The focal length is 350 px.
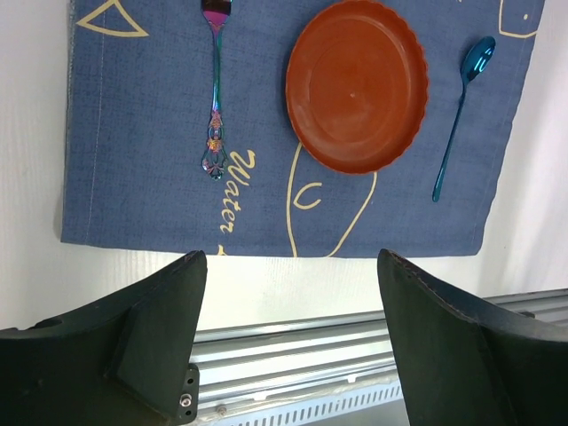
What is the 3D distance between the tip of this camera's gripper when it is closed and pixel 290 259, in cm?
24.9

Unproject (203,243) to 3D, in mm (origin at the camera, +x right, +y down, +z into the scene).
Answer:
(-84, 30, 345)

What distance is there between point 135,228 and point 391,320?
26.0 centimetres

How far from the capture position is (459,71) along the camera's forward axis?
1.404ft

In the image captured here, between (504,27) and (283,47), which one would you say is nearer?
(283,47)

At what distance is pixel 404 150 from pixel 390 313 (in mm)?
300

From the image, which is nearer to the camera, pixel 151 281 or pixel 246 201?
pixel 151 281

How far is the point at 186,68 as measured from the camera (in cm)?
30.2

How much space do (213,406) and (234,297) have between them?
135 millimetres

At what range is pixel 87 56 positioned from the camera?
0.886 ft

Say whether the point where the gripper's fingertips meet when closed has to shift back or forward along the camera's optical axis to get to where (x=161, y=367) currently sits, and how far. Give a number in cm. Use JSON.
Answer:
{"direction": "back", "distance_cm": 4.9}

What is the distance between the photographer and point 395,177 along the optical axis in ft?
1.40

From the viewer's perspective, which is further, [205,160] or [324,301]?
[324,301]

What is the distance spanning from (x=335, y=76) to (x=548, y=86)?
36.9 centimetres

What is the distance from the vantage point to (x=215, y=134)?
1.072 feet

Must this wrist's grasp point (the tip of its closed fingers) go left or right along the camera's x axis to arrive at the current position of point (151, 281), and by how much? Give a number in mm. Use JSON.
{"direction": "left", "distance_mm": 43}

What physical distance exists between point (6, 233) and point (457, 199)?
0.51m

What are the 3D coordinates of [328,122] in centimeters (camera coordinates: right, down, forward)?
(4.3, -9.7, 36.9)

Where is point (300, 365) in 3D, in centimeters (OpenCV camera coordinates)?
(1.5, 19.3, 44.0)

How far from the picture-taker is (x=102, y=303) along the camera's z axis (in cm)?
9.0

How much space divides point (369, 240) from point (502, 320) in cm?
36.3

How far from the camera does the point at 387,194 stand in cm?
42.8

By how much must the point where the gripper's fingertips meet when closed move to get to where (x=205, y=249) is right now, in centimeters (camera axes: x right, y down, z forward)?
(-8.4, 1.7, 19.7)

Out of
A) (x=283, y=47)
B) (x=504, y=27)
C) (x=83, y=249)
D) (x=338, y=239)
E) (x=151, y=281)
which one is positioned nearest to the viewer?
(x=151, y=281)

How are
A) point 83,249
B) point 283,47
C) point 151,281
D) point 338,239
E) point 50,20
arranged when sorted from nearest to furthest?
point 151,281 < point 50,20 < point 83,249 < point 283,47 < point 338,239

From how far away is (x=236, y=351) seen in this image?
0.40m

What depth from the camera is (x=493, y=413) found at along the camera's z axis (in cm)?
6.7
